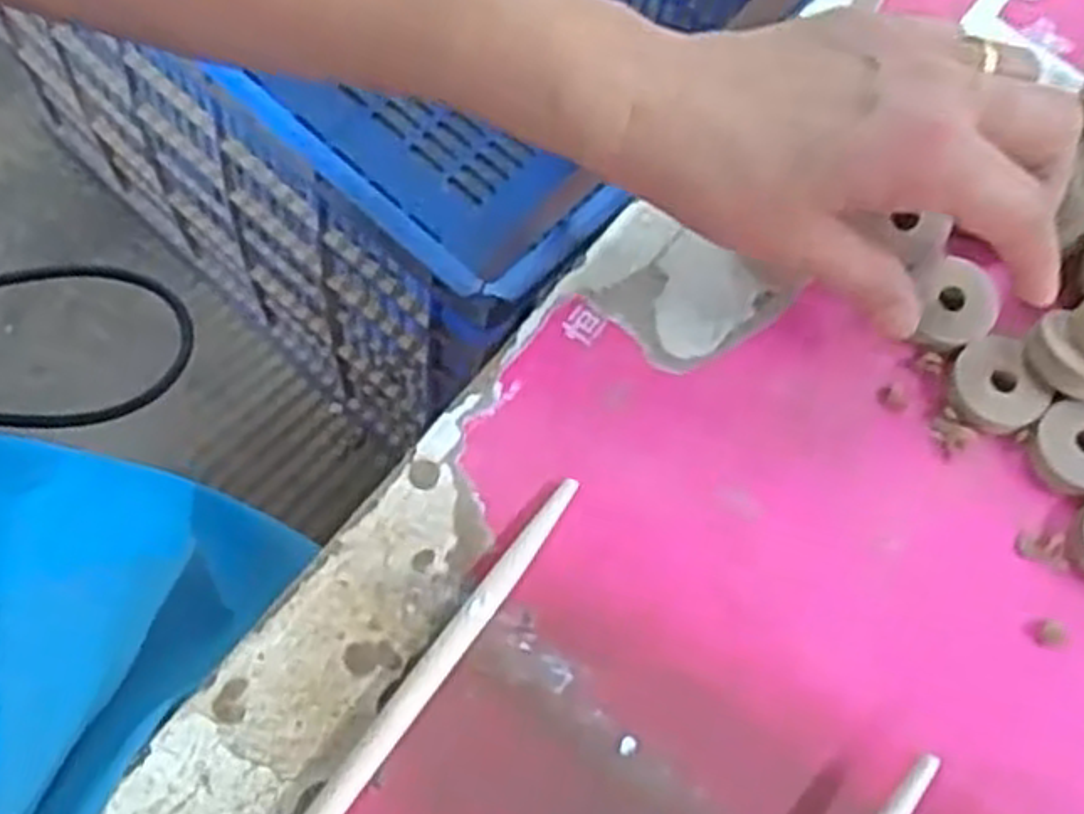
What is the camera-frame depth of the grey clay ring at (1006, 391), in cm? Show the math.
Opposite edges: (967, 345), (1018, 431)
Actual size parallel to the image plane ≈ 3.6 cm
Apparent size = √((1018 − 967)² + (431 − 345)²) = 100 px
Focal length ≈ 1120 px
Depth = focal length × actual size ÷ apparent size = 1120 × 3.6 ÷ 100 = 40.3 cm
